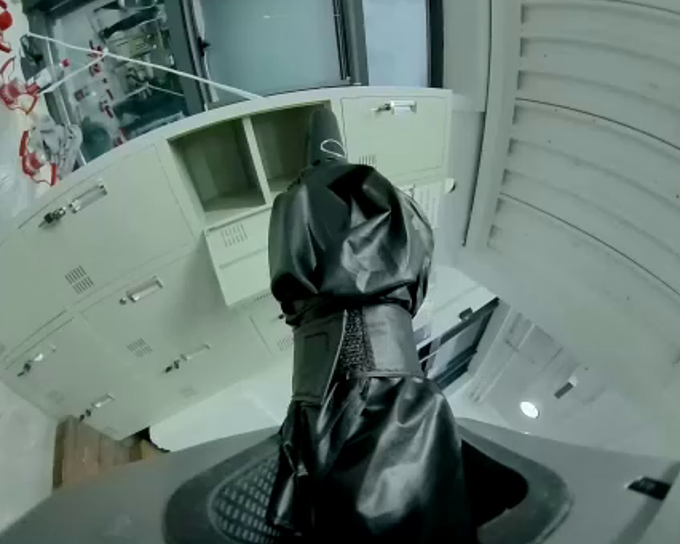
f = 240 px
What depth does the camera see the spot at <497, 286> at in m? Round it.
1.96
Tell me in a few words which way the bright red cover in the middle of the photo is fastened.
The cover is black, fastened with a strap.
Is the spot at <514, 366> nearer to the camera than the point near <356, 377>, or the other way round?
point near <356, 377>
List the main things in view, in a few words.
Lockers, black wrapped object, window, red-and-white items, ceiling light.
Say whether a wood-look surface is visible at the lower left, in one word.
Yes
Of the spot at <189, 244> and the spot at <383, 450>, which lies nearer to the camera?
spot at <383, 450>
